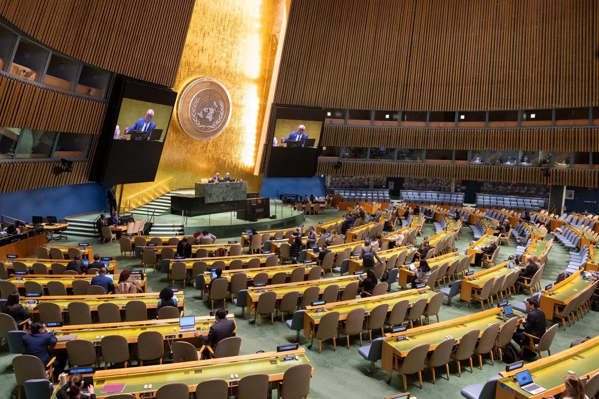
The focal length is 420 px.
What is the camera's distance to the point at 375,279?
8703 mm

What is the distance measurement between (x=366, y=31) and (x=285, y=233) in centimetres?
1560

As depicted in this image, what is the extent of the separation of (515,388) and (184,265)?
24.2ft

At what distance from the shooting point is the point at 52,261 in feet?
33.4

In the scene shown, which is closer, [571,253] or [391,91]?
[571,253]

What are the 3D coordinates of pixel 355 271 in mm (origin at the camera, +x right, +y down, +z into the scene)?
(1440, 1845, 10836)

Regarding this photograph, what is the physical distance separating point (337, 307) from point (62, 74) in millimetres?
13616

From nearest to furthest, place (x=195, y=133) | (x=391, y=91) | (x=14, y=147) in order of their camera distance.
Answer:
1. (x=14, y=147)
2. (x=195, y=133)
3. (x=391, y=91)

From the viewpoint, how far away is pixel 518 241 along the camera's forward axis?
17.3 meters

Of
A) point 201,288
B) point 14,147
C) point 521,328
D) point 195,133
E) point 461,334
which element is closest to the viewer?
point 461,334

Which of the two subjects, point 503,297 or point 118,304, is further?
point 503,297

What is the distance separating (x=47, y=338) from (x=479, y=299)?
804 cm

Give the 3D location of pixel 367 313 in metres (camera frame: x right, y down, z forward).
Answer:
(1.17, 1.95, 7.23)

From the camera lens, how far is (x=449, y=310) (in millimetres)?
9156

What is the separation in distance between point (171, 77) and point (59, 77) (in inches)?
181

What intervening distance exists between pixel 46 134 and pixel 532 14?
23982mm

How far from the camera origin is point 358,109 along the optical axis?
86.7 ft

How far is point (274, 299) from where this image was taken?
7816mm

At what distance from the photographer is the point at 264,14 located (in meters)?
23.3

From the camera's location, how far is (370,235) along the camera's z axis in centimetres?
1634

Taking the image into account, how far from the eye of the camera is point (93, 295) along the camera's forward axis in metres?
7.41

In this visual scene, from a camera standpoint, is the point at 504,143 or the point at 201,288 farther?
the point at 504,143

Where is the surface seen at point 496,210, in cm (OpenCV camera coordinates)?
(1065, 60, 2280)
